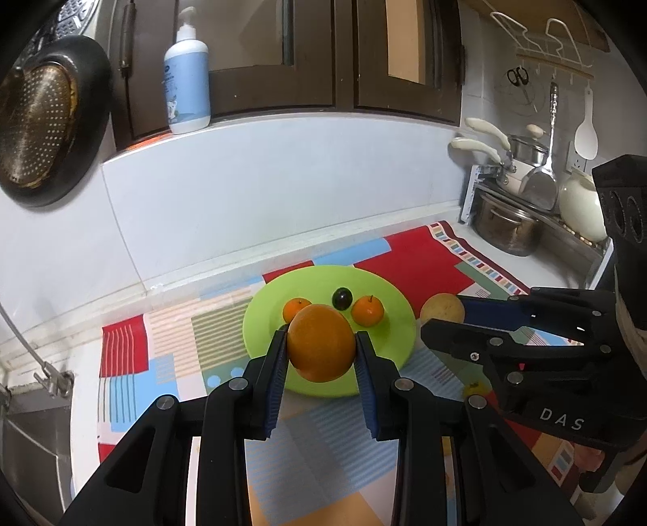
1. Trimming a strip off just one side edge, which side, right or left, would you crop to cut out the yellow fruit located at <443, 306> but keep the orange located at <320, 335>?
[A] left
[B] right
B
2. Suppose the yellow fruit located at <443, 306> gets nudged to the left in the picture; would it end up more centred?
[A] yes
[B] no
A
